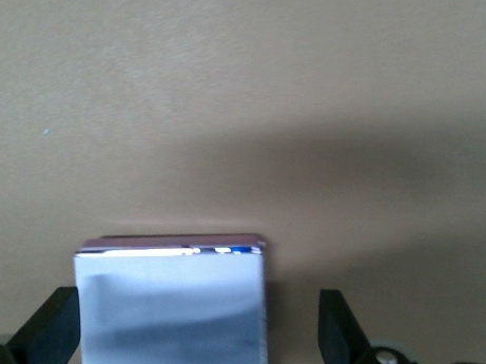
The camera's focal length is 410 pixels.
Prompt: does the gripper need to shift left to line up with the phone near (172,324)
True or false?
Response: True.

